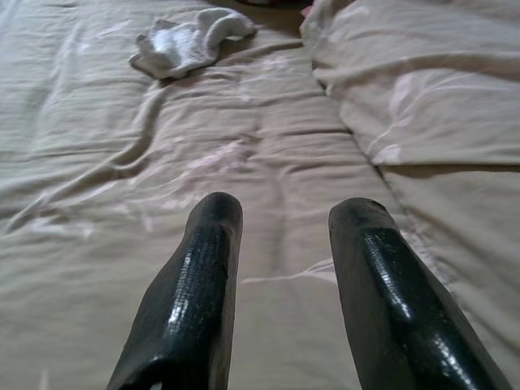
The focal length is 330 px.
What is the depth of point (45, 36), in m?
0.579
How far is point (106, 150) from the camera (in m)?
0.400
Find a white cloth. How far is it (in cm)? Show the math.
Position in the image: (192, 36)
Edge pixels: (132, 65), (245, 15)
Span in pixels = √((245 − 132)² + (65 − 15)²) = 124 px
Actual span ≈ 21.8 cm
Distance = focal length × actual span / span in pixels = 330 × 21.8 / 124 = 58.0 cm
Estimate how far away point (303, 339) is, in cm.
25.2
